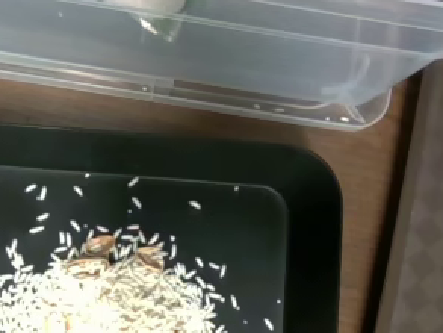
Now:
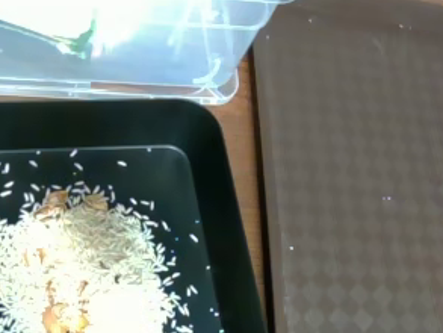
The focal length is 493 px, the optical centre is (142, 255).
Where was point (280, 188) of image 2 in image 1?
[407, 269]
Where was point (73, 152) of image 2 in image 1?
[133, 180]
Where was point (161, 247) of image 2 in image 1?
[222, 331]
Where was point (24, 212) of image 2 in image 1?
[56, 259]
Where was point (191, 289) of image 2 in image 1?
out of view
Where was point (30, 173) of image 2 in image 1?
[72, 204]
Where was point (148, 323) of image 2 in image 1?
out of view
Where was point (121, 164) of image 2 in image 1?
[194, 206]
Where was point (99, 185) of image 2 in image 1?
[158, 233]
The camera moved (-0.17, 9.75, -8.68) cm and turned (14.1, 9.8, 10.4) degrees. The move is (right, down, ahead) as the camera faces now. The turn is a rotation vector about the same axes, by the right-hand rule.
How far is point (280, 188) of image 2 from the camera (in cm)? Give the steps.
Match in image 1: (407, 269)
Lens distortion: small
Without the rotation = (407, 269) rotated by (-14.1, -9.8, -10.4) degrees = (321, 348)
Disparity in y = 348 − 188 = 160 px
Pixels from centre = 348 − 255 = 93 px
Depth = (focal length × move down − pixels from centre × move ahead) / disparity = (493 × 9.75 − 93 × (-8.68)) / 160 = (4806.75 − (-807.24)) / 160 = 5613.99 / 160 = 35.1 cm
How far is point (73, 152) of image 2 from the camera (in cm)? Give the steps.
Match in image 1: (133, 180)
Lens distortion: small
Without the rotation = (133, 180) rotated by (-14.1, -9.8, -10.4) degrees = (45, 312)
Disparity in y = 312 − 152 = 160 px
Pixels from centre = 312 − 255 = 57 px
Depth = (focal length × move down − pixels from centre × move ahead) / disparity = (493 × 9.75 − 57 × (-8.68)) / 160 = (4806.75 − (-494.76)) / 160 = 5301.51 / 160 = 33.1 cm
